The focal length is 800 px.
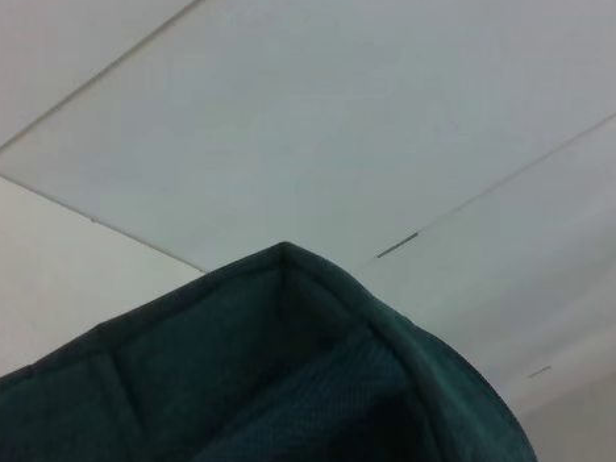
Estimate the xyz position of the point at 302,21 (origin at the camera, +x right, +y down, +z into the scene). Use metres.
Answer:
(-0.003, -0.114, 0.443)

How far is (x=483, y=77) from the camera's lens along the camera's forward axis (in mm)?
559

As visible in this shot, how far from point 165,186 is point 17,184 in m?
0.094

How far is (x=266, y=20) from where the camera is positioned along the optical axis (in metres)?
0.433

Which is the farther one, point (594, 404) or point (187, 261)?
point (594, 404)

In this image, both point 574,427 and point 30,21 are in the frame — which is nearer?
point 30,21

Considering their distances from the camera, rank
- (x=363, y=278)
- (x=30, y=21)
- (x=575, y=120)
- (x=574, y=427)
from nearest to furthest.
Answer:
(x=30, y=21)
(x=575, y=120)
(x=363, y=278)
(x=574, y=427)

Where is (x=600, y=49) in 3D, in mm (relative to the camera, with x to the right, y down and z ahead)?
(207, -129, 587)

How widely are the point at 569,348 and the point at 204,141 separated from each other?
1019 mm

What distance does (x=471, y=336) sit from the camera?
1.070 metres

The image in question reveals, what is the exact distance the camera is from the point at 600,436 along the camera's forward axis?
1708 mm

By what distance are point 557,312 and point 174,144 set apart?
79.8 centimetres

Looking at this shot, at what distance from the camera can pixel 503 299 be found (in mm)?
993

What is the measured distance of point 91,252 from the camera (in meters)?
0.499

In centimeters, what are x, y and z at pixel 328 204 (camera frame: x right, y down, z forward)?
(1.6, -2.0, 62.5)

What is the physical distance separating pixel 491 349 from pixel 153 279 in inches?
28.77

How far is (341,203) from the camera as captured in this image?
2.069ft

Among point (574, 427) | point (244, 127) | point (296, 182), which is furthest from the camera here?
point (574, 427)

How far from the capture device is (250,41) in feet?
1.445

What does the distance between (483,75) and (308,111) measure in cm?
13.0

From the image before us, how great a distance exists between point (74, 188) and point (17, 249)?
0.068m

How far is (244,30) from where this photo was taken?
1.415 ft

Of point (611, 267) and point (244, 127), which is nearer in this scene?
point (244, 127)
